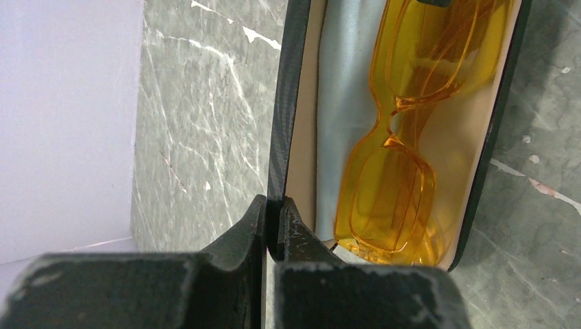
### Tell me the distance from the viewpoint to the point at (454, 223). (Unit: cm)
In camera coordinates, the point at (454, 223) has a depth of 13.7 cm.

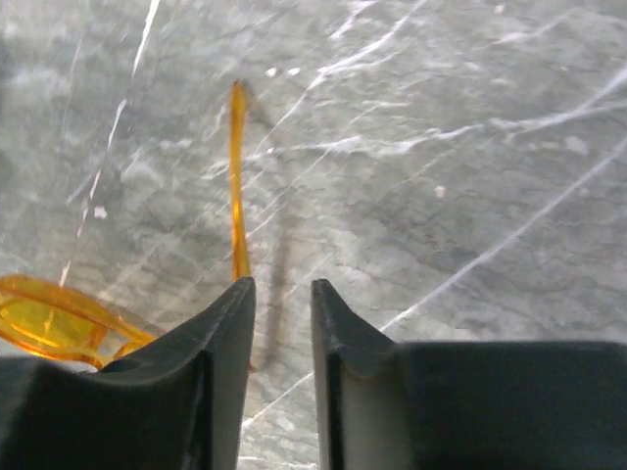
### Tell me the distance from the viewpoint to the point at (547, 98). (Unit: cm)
In camera coordinates, the point at (547, 98) has a depth of 17.0 cm.

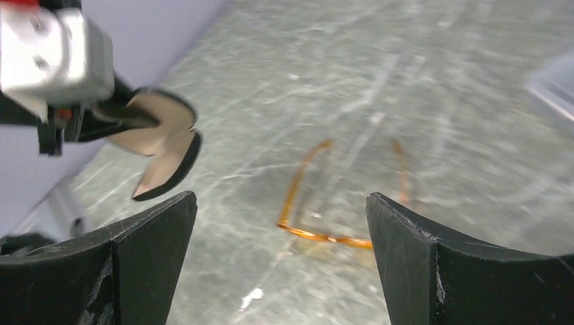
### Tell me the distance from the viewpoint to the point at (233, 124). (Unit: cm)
In camera coordinates, the point at (233, 124) has a depth of 52.7 cm.

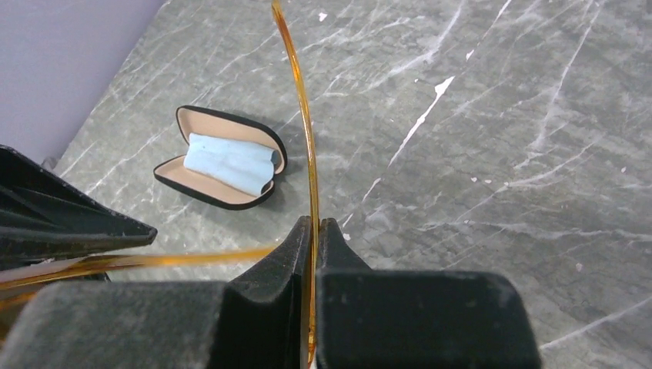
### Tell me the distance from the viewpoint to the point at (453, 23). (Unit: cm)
In camera coordinates, the point at (453, 23) has a depth of 31.3 cm.

